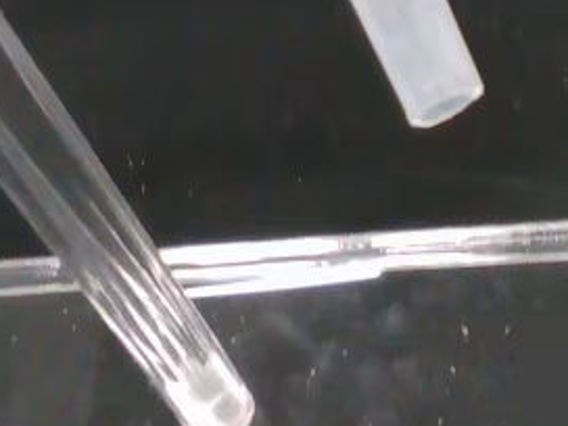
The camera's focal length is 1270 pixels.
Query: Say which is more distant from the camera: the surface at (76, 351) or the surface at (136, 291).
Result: The surface at (76, 351).
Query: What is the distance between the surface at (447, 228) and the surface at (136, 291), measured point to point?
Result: 9.5 centimeters.
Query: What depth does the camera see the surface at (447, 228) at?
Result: 31.5 centimeters.
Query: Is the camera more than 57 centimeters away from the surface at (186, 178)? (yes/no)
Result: No.
